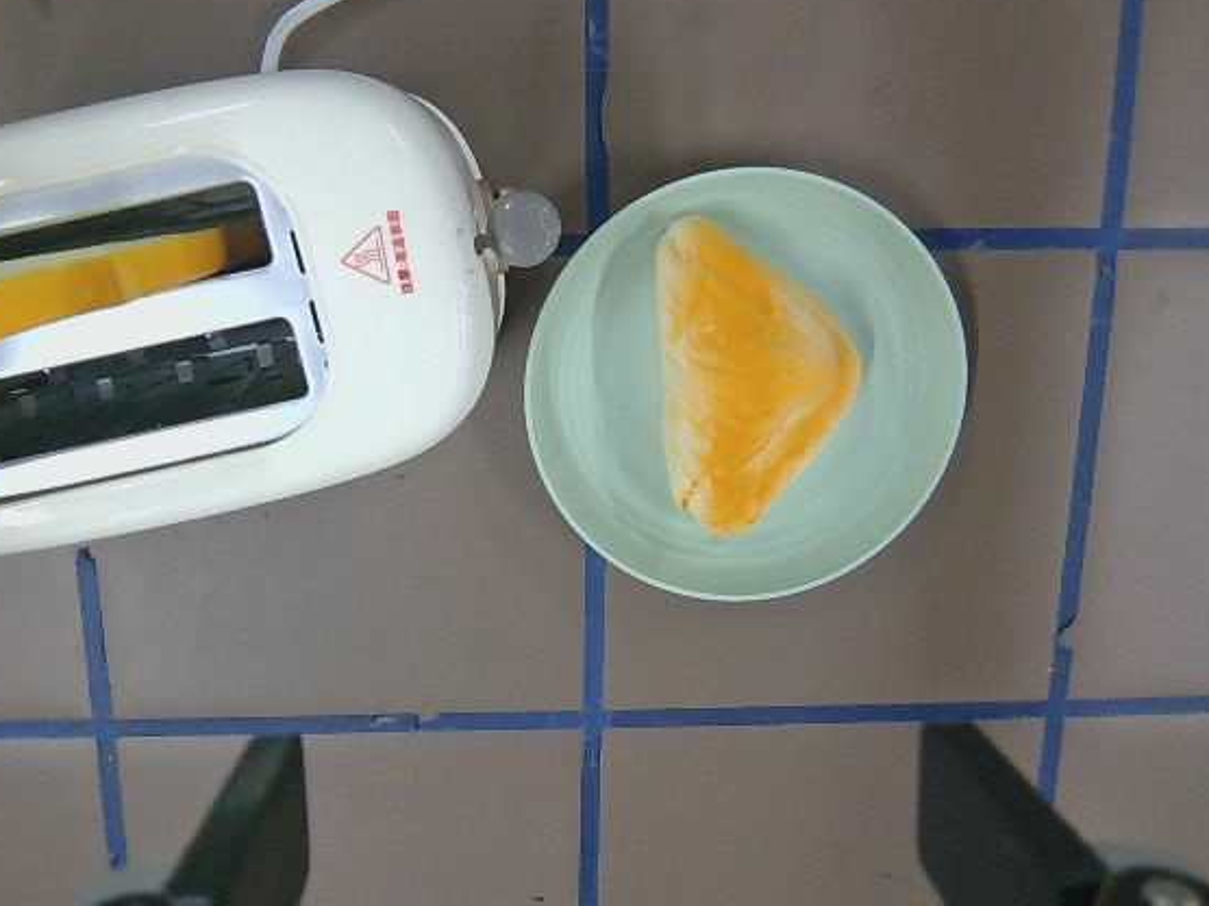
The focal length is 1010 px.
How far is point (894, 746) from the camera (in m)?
0.513
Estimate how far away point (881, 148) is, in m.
0.450
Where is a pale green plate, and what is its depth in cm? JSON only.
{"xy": [596, 357], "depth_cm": 45.9}
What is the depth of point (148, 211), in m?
0.307
